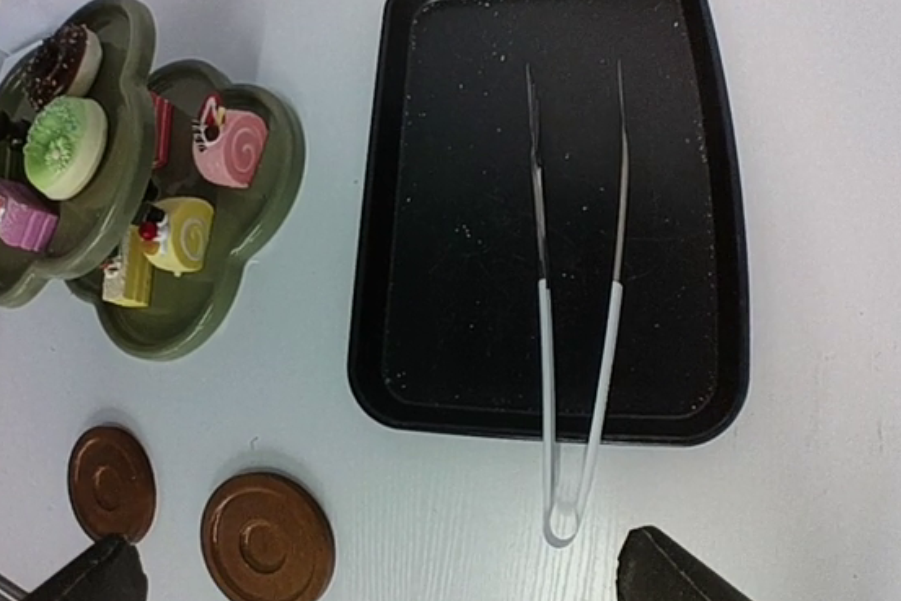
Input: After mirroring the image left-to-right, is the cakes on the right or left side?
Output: right
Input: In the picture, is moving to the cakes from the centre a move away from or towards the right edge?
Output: away from
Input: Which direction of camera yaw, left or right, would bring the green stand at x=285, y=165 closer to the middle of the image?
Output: left
